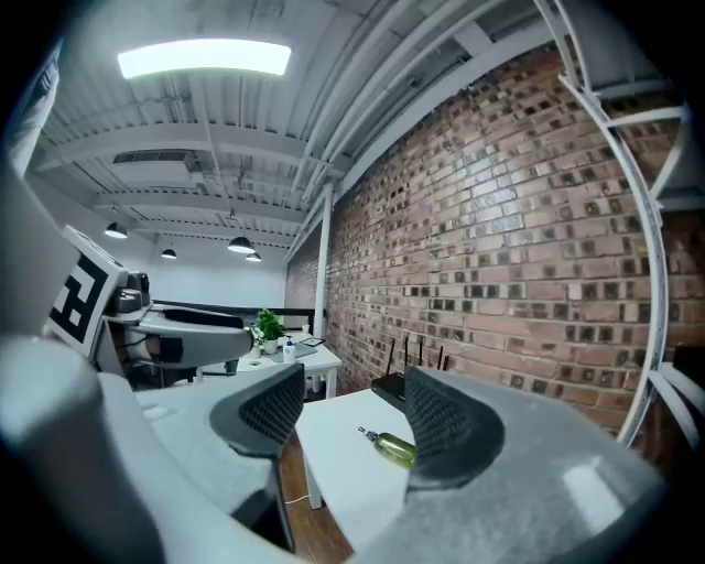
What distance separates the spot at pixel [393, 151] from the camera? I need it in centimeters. About 106.5 cm.
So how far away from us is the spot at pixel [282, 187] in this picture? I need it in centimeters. About 233.7 cm.
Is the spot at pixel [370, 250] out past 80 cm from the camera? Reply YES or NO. YES.
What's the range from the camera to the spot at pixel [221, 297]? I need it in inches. About 161.8 in.
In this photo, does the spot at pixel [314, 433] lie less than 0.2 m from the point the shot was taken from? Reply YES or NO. NO.
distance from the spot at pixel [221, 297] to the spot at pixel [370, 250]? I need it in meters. About 4.907 m.
